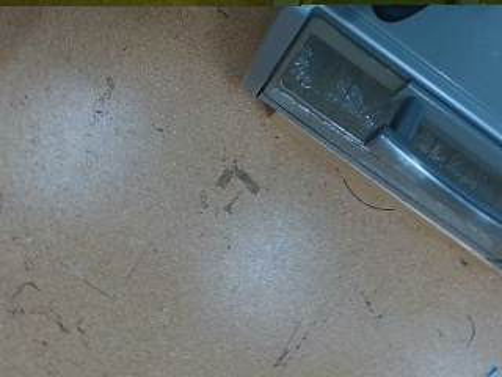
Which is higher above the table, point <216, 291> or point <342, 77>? point <342, 77>
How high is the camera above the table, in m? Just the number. 0.538
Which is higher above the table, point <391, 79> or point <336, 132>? point <391, 79>
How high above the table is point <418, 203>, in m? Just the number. 0.077
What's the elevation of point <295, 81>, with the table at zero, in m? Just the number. 0.090
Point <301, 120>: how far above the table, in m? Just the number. 0.075
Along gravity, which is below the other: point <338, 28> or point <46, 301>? point <46, 301>
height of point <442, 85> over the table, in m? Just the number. 0.245
